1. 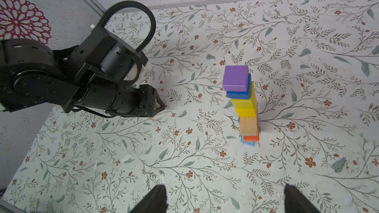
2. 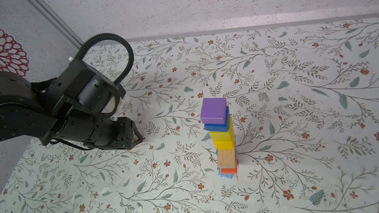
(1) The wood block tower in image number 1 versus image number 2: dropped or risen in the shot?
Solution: Risen.
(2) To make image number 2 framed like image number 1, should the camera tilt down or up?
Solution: Down.
